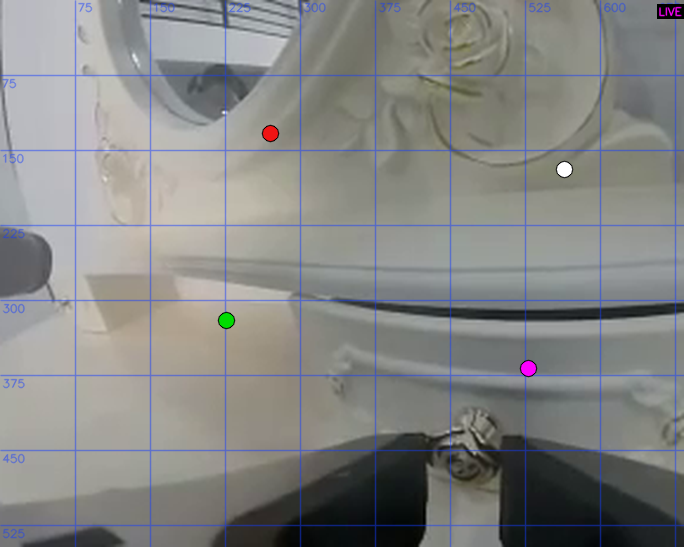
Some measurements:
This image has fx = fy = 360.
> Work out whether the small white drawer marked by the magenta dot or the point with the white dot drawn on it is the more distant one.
the point with the white dot drawn on it
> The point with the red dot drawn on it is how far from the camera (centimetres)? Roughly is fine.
29 centimetres
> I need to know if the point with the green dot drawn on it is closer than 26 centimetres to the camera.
no
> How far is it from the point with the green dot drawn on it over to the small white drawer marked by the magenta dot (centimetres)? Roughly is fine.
35 centimetres
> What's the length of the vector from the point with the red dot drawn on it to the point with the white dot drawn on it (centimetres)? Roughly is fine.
22 centimetres
